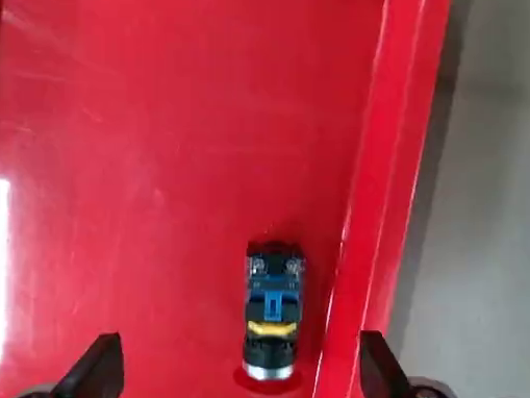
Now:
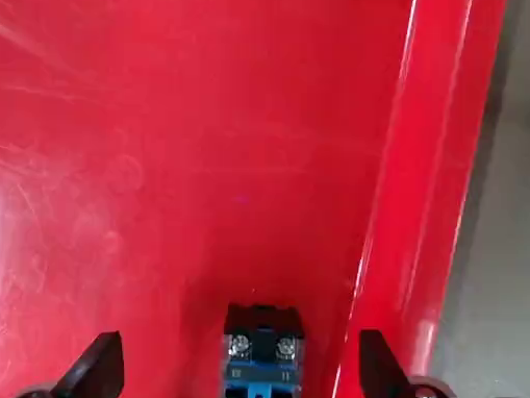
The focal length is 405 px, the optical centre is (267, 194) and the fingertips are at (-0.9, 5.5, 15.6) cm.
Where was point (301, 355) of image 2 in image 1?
[302, 273]
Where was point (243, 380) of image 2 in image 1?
[261, 290]
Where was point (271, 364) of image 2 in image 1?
[281, 277]
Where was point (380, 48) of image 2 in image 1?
[359, 40]
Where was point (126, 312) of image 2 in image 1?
[172, 250]
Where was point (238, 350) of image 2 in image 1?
[257, 269]
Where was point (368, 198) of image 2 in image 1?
[351, 160]
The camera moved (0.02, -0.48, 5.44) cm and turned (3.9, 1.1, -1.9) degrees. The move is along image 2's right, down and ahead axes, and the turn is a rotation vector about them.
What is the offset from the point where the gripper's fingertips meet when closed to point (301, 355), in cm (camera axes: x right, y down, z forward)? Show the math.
In image 1: (302, 273)
Lens distortion: small
With the camera's turn undone = (302, 273) rotated by (-3.9, -1.1, 1.9) degrees = (292, 303)
Parallax in y = 303 - 355 = -52 px
Pixels from centre = 303 - 194 = 109 px
Depth = (focal length × move down - pixels from centre × move ahead) / parallax = (405 × (-0.48) - 109 × 5.44) / (-52) = (-194.4 - 592.96) / (-52) = -787.36 / (-52) = 15.1 cm
Right of the camera = (x - centre x) × depth / focal length = (301 - 267) × 15.1 / 405 = 1.3 cm
Down from the camera = (y - centre y) × depth / focal length = (355 - 194) × 15.1 / 405 = 6.0 cm
Offset = (right, down, depth) - fingertips = (1.3, 6.0, 15.1) - (-0.9, 5.5, 15.6) = (2.2, 0.5, -0.5) cm
Between the fingers? maybe
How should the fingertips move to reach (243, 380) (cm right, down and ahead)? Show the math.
In image 1: (261, 290)
Lens distortion: small
With the camera's turn undone = (261, 290) rotated by (-3.9, -1.1, 1.9) degrees = (249, 319)
Parallax in y = 319 - 380 = -61 px
Pixels from centre = 319 - 194 = 125 px
Depth = (focal length × move down - pixels from centre × move ahead) / parallax = (405 × (-0.48) - 125 × 5.44) / (-61) = (-194.4 - 680) / (-61) = -874.4 / (-61) = 14.3 cm
Right of the camera = (x - centre x) × depth / focal length = (243 - 267) × 14.3 / 405 = -0.8 cm
Down from the camera = (y - centre y) × depth / focal length = (380 - 194) × 14.3 / 405 = 6.6 cm
Offset = (right, down, depth) - fingertips = (-0.8, 6.6, 14.3) - (-0.9, 5.5, 15.6) = (0.1, 1.1, -1.3) cm
Between the fingers? maybe
